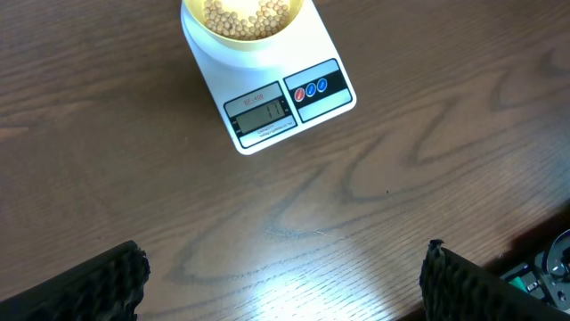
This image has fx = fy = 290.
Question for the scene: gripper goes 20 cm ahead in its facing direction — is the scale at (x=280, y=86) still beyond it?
yes
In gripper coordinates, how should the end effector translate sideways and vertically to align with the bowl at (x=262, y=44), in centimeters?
It's 2.4 cm left and 5.1 cm up.
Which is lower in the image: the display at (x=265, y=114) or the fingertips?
The fingertips are lower in the image.
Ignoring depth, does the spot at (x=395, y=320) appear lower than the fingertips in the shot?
Yes.
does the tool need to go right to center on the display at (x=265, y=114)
no
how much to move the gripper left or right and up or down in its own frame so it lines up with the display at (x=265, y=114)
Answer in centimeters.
You'd move 2.4 cm left and 2.4 cm down.
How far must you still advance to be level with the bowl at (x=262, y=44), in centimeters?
Around 22.5 cm forward.
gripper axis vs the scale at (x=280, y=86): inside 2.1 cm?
yes
